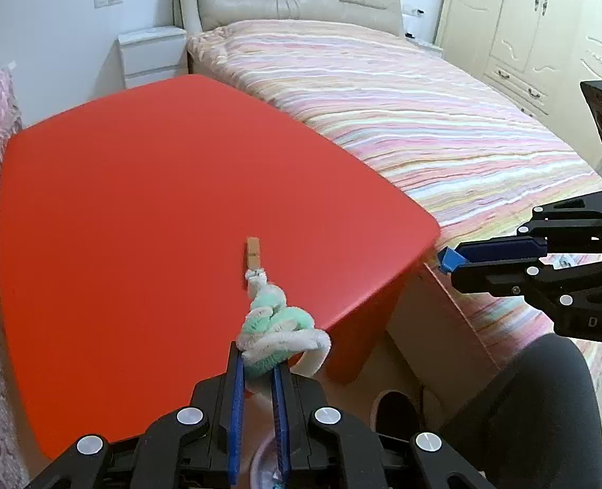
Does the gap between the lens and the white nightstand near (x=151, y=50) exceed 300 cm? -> no
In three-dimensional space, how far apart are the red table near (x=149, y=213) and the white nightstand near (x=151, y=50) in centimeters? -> 149 cm
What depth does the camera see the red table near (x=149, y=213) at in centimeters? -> 35 cm
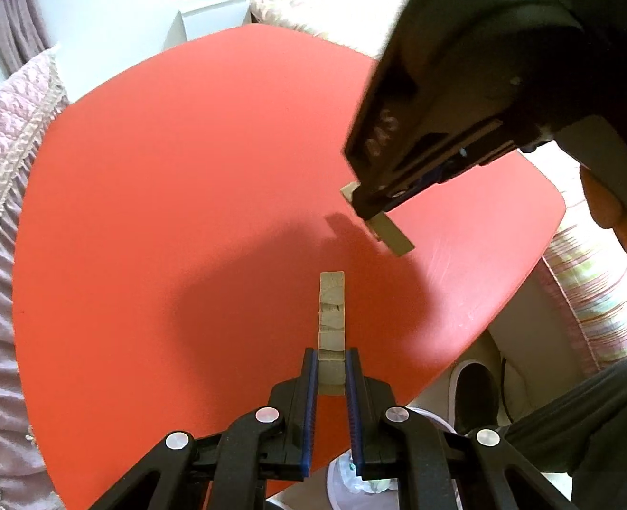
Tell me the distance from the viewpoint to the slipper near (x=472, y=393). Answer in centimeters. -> 51 cm
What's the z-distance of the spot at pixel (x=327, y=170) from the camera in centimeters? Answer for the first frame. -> 46 cm
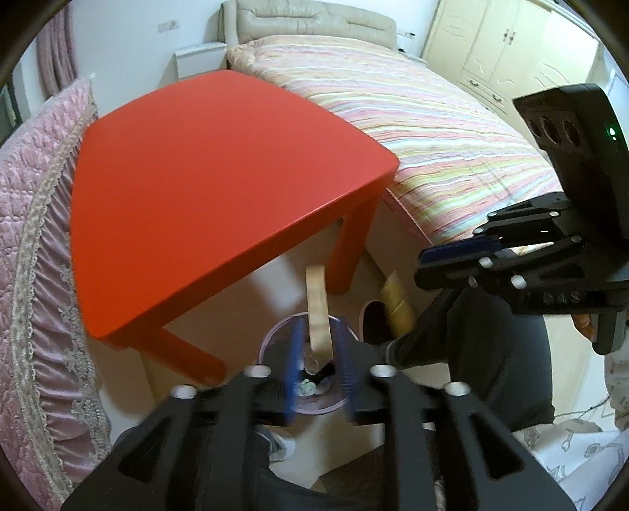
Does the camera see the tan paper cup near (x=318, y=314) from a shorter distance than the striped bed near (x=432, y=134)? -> yes
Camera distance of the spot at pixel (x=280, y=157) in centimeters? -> 33 cm
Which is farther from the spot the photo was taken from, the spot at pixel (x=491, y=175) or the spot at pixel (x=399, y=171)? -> the spot at pixel (x=491, y=175)
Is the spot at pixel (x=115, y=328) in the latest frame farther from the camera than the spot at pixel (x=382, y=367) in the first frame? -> no
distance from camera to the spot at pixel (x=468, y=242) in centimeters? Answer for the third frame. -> 14 cm
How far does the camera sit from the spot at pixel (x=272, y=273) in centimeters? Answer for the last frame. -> 75 cm
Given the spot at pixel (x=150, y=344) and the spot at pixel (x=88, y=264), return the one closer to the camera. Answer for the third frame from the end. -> the spot at pixel (x=150, y=344)
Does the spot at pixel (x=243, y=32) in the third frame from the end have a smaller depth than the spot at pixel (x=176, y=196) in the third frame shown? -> no
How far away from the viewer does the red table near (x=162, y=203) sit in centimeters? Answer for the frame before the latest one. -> 21 cm
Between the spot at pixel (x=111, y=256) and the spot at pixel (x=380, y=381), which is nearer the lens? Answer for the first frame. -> the spot at pixel (x=111, y=256)
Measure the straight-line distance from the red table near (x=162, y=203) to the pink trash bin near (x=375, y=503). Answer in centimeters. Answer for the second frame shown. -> 58 cm
